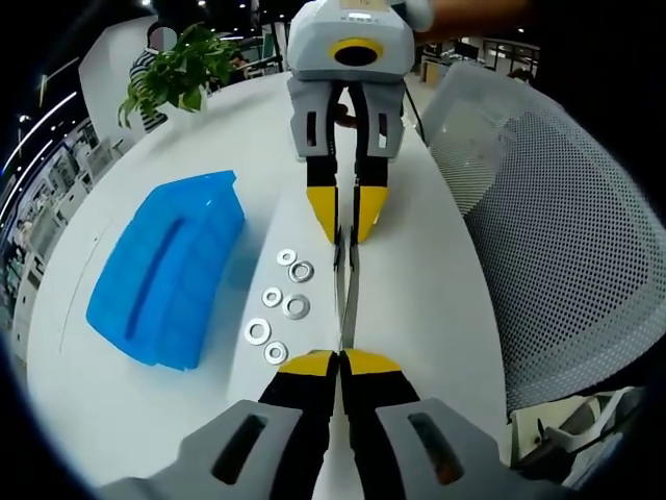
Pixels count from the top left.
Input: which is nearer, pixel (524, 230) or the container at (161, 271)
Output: pixel (524, 230)
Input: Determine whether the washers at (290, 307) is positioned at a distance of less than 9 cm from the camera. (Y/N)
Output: N
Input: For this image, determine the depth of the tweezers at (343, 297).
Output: roughly 15.3 cm
